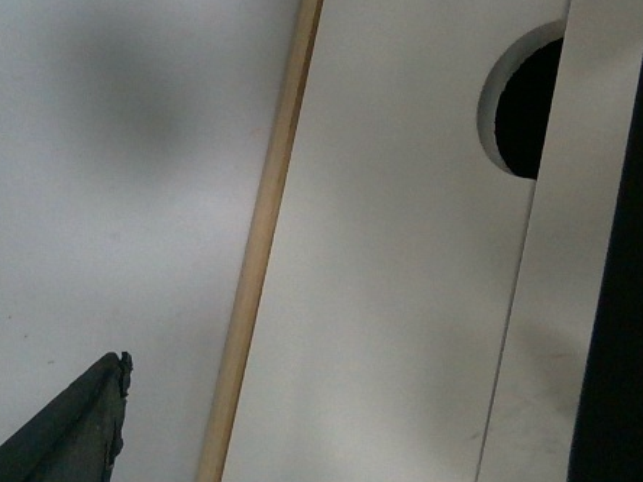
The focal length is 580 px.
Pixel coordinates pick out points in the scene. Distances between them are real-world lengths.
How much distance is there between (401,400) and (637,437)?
86mm

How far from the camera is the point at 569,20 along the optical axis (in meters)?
0.14

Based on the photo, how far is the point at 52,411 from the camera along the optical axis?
82 millimetres

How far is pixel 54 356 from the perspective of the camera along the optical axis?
7.64 inches

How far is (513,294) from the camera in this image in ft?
0.46

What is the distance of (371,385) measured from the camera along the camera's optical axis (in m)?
0.17

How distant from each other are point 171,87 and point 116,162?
0.117ft

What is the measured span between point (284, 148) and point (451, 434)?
5.08 inches

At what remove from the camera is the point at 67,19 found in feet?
0.61

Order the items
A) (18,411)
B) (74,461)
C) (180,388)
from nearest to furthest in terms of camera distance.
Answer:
(74,461) → (18,411) → (180,388)

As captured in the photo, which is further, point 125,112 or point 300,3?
point 300,3

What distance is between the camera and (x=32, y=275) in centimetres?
18.8

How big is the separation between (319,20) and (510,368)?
0.16 meters

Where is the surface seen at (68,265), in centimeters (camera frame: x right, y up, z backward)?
(-8.7, -0.9, -19.5)

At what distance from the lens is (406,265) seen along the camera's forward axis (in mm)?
169

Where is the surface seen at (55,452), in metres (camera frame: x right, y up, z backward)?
(-0.036, -0.028, -0.076)

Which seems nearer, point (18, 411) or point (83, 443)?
point (83, 443)

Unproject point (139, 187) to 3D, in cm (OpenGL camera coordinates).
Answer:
(-6.7, 2.0, -20.8)

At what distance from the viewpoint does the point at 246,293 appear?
23.1 cm

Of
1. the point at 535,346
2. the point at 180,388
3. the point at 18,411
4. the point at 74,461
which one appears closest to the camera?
the point at 74,461

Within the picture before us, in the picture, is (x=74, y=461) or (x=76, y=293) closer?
(x=74, y=461)

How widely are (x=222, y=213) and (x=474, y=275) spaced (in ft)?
0.38

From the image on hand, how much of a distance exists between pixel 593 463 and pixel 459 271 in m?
0.07
